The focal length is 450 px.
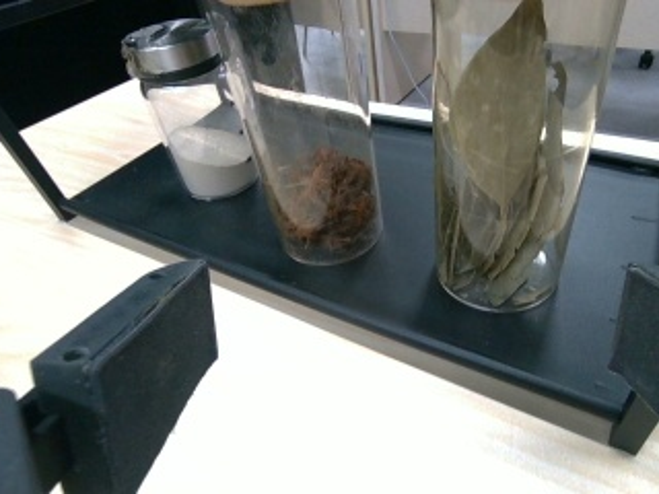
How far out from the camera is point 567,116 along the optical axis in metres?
0.151

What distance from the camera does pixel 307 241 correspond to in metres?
0.257

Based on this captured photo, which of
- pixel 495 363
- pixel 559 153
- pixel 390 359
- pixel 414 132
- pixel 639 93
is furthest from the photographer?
pixel 639 93

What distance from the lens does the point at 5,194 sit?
404 millimetres

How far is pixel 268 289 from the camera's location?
0.832ft

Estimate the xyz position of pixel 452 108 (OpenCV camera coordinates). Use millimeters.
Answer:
(46, -52, 164)

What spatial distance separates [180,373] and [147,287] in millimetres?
16

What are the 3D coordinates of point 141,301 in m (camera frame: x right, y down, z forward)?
(-0.031, 0.009, 0.077)

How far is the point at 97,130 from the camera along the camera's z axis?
0.482 m

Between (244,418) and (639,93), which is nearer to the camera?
(244,418)

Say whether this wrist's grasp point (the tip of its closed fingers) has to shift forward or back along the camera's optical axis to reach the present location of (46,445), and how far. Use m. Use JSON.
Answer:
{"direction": "back", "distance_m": 0.051}

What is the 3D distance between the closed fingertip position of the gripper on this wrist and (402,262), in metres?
0.147

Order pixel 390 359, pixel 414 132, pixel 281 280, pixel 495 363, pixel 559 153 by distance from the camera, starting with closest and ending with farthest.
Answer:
pixel 559 153 < pixel 495 363 < pixel 390 359 < pixel 281 280 < pixel 414 132

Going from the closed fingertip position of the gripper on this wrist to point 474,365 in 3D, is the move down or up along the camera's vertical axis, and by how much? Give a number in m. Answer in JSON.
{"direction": "down", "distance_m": 0.046}

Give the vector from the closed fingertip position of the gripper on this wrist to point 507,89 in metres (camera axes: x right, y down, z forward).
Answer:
(0.041, -0.060, 0.035)

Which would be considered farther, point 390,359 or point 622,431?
point 390,359

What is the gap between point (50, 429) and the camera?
60 mm

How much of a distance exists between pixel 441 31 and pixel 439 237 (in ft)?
0.325

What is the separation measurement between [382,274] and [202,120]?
0.498 feet

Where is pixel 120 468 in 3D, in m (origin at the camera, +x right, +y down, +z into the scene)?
(-0.029, 0.031, 0.065)

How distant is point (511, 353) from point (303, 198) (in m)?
0.128

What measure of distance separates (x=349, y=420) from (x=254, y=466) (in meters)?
0.043

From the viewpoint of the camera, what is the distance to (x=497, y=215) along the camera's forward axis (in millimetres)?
180

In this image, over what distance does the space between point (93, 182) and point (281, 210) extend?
0.231 m

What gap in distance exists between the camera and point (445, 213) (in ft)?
0.666

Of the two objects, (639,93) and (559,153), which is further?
(639,93)

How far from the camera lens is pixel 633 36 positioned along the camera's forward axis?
1.194m
